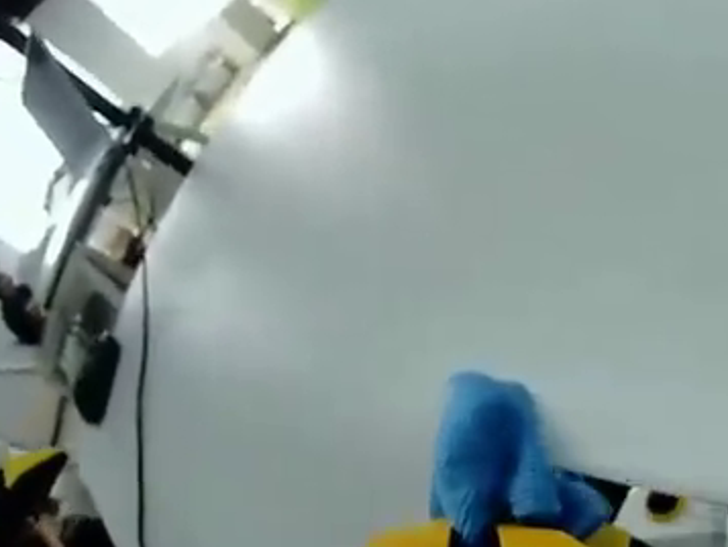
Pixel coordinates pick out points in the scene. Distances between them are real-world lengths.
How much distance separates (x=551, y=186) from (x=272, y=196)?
8.69 inches

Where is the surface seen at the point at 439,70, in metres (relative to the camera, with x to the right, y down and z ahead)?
(0.047, -0.146, 0.280)

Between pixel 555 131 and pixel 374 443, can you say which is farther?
pixel 555 131

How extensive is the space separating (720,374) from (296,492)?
7.12 inches

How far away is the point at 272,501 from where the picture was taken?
0.187m

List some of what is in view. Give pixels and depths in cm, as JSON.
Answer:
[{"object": "cloth", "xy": [482, 452], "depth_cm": 9.8}]

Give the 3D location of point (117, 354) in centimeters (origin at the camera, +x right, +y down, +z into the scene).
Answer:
(-28.5, 7.9, 42.5)

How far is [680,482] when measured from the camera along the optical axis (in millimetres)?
89

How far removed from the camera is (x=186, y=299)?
1.149ft

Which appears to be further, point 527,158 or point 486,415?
point 527,158

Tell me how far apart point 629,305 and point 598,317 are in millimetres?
12

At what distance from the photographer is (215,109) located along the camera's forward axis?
3.908 m

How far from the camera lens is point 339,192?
0.271 meters

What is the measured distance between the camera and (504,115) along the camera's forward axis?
0.215 meters

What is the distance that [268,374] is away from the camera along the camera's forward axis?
230 mm

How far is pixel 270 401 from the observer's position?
8.65 inches

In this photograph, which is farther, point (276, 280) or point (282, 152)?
point (282, 152)

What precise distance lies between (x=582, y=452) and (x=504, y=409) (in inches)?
1.53
